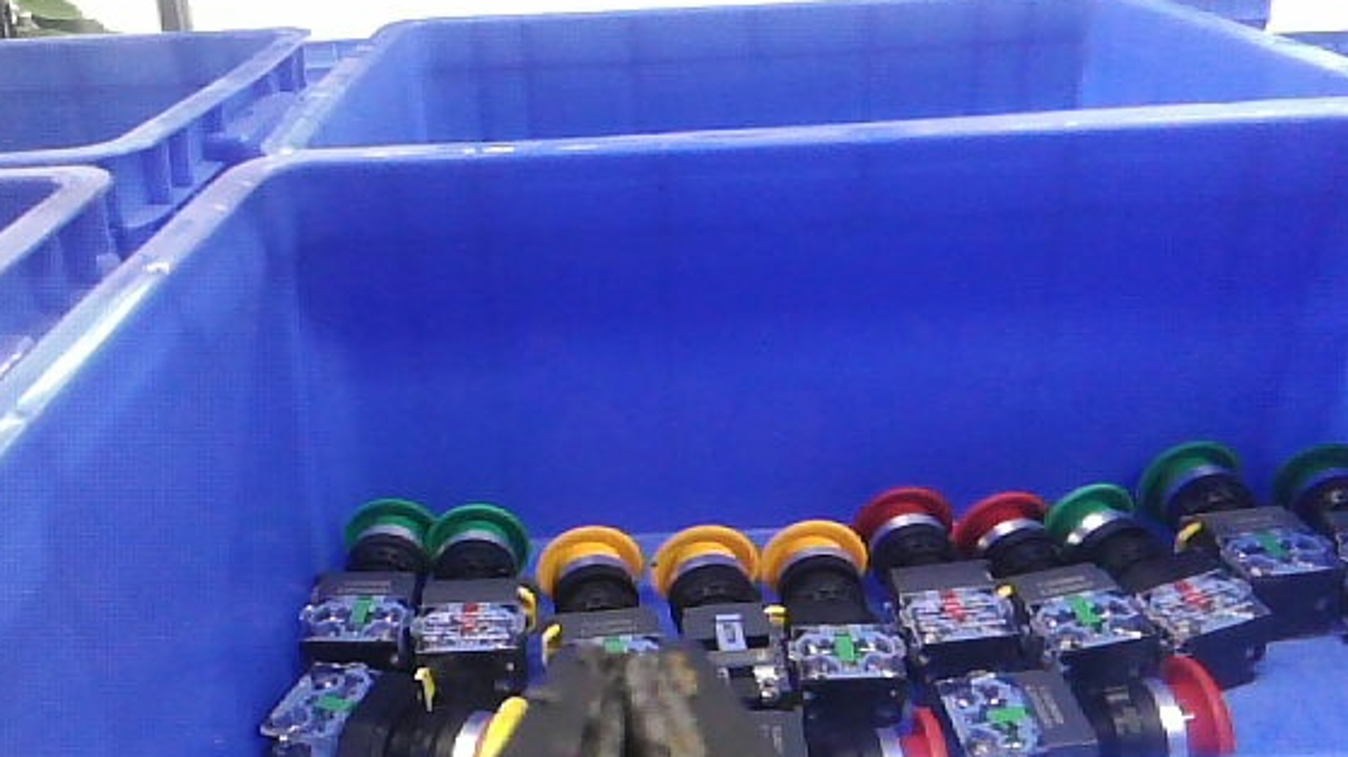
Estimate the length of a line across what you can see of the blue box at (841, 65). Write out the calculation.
Physical span ≈ 41.5 cm
Endpoints: (332, 81), (1305, 52)
Span in pixels = sqrt((1305 - 332)^2 + (81 - 52)^2) = 973 px
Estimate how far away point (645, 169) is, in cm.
40.0
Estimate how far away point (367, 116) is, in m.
0.568
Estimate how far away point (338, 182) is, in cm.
39.9
